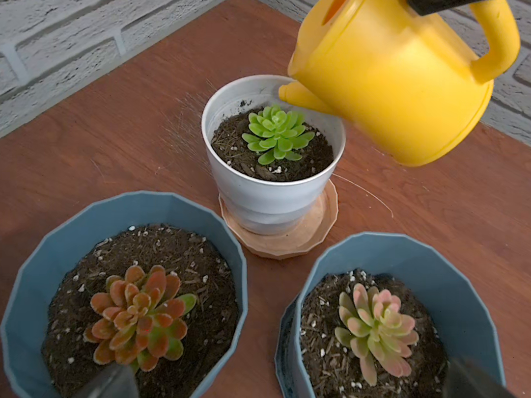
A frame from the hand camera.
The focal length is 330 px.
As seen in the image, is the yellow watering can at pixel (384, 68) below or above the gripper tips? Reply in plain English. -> The yellow watering can at pixel (384, 68) appears above the gripper tips in the image.
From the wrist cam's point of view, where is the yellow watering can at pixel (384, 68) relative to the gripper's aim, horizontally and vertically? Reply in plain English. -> It needs 0.058 m to the right and 0.055 m up.
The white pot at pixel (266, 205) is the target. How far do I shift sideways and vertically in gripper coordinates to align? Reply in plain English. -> The in-plane displacement from the gripper axis to the white pot at pixel (266, 205) amounts to 0.024 m to the left and 0.063 m down.
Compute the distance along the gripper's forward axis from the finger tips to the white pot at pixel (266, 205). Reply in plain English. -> That'd be 0.198 m.
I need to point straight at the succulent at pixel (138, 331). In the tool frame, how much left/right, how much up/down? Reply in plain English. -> The sideways and vertical offset from the gripper's axis to the succulent at pixel (138, 331) is 0.100 m to the left and 0.088 m down.
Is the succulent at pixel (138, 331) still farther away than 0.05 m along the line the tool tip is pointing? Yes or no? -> yes
